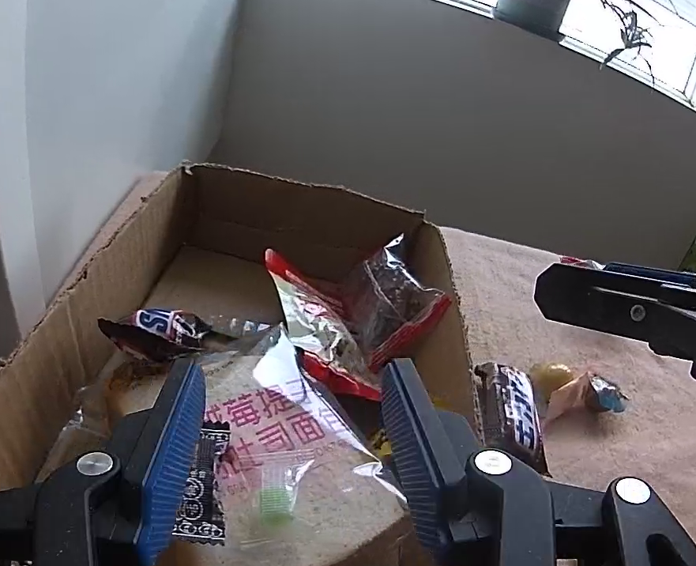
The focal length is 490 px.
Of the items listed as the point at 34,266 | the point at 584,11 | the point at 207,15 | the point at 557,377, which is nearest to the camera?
the point at 34,266

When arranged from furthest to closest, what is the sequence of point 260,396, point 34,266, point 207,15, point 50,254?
point 207,15
point 50,254
point 34,266
point 260,396

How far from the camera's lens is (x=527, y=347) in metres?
0.33

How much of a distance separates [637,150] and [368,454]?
0.94m

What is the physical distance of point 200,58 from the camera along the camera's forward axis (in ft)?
1.66

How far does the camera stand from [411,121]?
0.80m

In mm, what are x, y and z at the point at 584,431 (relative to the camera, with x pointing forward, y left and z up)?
(272, -150, -94)

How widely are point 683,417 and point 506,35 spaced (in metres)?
0.66

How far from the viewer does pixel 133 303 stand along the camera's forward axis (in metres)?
0.24

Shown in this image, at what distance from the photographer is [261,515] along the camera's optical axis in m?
0.14

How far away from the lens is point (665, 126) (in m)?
0.80

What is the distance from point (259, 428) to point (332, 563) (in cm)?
5.5

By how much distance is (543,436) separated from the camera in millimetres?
261

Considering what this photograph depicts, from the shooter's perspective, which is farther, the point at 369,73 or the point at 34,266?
the point at 369,73

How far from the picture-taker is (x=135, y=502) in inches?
2.76

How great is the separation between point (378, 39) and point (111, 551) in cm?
78.9

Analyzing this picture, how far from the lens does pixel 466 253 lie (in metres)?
0.41

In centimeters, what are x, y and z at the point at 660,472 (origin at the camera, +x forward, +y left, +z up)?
(25.0, -20.5, -12.4)

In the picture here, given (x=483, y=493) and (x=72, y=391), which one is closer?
(x=483, y=493)

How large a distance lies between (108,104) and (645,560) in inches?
13.72

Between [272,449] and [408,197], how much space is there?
2.502 ft

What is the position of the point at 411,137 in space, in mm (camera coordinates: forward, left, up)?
(815, -114, 249)

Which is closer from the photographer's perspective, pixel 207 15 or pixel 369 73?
pixel 207 15
